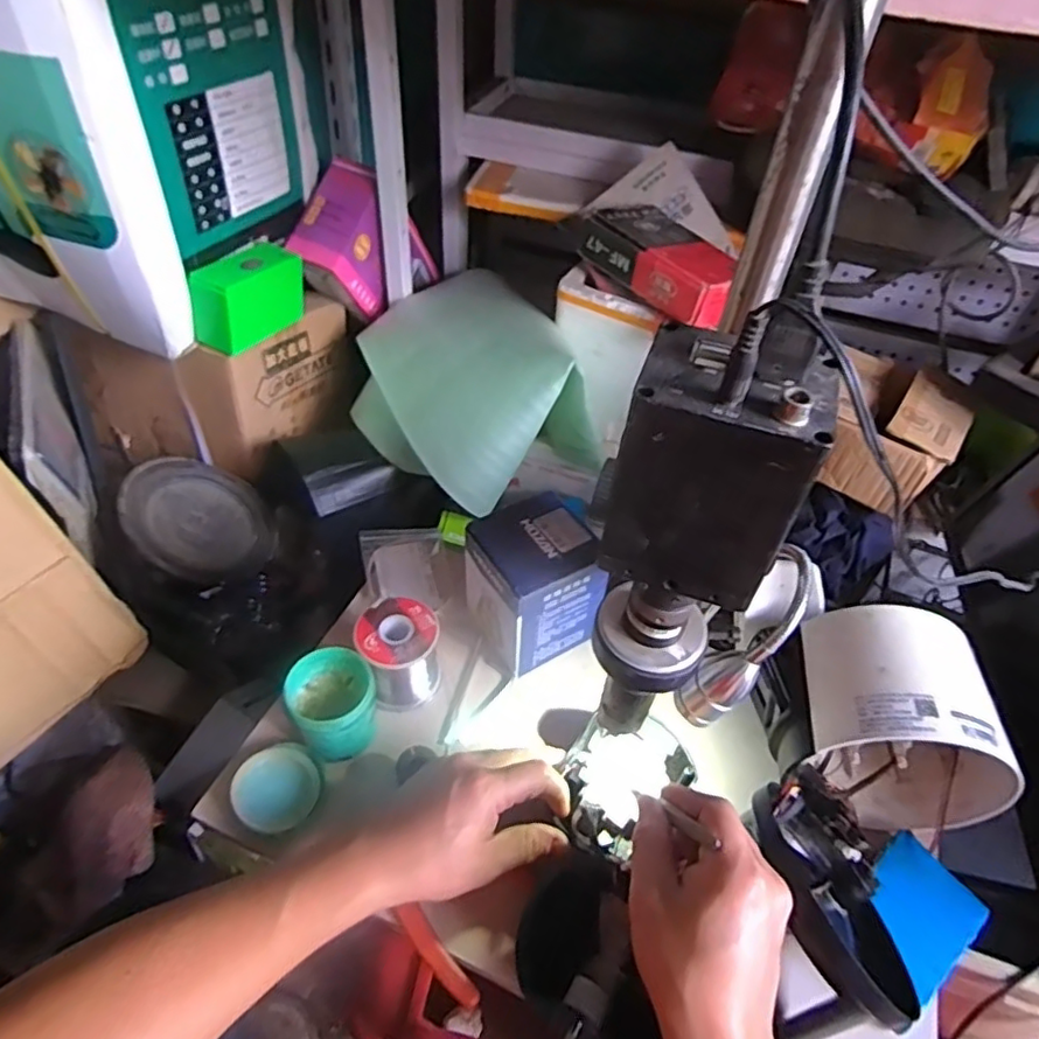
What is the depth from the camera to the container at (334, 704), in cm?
50.8
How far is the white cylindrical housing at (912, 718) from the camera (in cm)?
48.1
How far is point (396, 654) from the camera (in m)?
0.514
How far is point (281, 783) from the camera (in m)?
0.479
